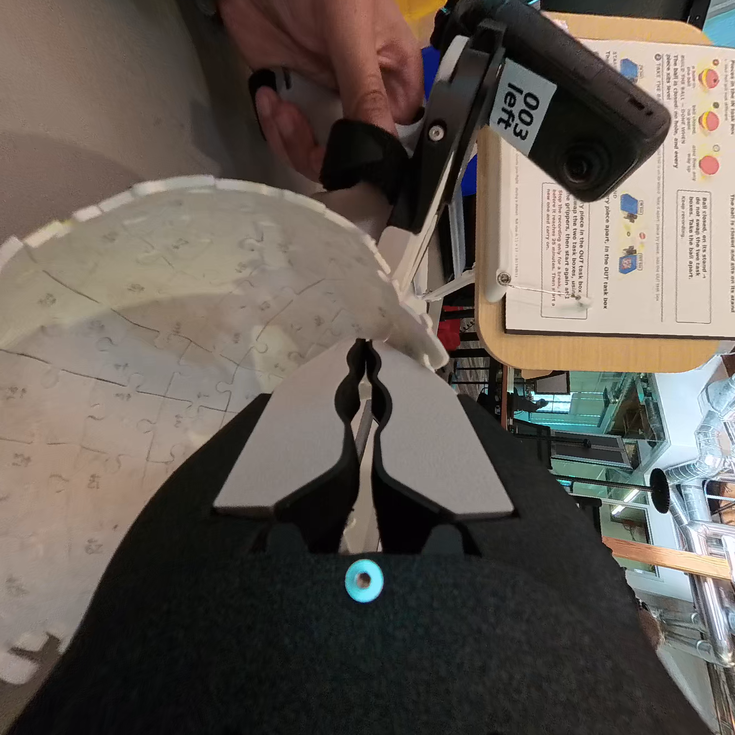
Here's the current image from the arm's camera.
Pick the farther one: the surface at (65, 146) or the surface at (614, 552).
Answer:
surface at (614, 552)
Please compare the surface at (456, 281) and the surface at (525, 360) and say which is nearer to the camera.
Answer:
surface at (525, 360)
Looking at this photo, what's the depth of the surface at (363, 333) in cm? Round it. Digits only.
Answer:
13
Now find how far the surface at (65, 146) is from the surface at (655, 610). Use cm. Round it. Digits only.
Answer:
650
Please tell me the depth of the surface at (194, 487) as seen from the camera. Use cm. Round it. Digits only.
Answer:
7
